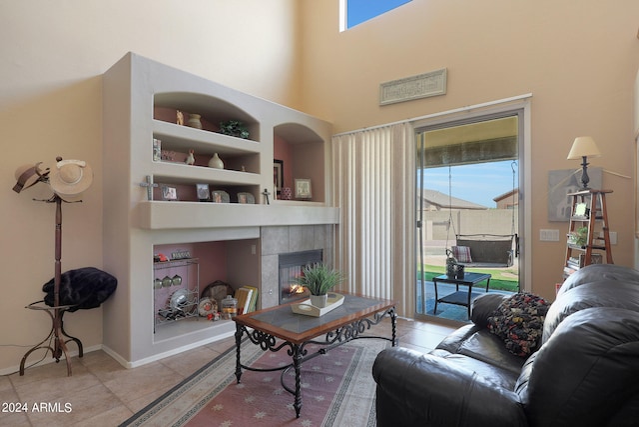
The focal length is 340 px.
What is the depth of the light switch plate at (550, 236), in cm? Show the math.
Edge pixels: (539, 235), (559, 235)
True size ≈ 20.4 cm
Size in the image = 559 - 539 = 20 px
Distance = focal length × true size / size in the image = 340 × 20.4 / 20 = 346.8 cm
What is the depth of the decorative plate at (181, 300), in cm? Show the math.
Edge pixels: (169, 299), (190, 299)
True size ≈ 24.4 cm
Size in the image = 190 - 169 = 21 px
Distance = focal length × true size / size in the image = 340 × 24.4 / 21 = 395.0 cm
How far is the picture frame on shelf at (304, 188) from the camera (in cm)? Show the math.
Edge pixels: (303, 178), (303, 199)
True size ≈ 30.4 cm
Size in the image = 199 - 178 = 21 px
Distance = focal length × true size / size in the image = 340 × 30.4 / 21 = 492.2 cm
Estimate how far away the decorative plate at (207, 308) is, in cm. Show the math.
Edge pixels: (197, 307), (217, 307)
True size ≈ 24.1 cm
Size in the image = 217 - 197 = 20 px
Distance = focal length × true size / size in the image = 340 × 24.1 / 20 = 409.7 cm
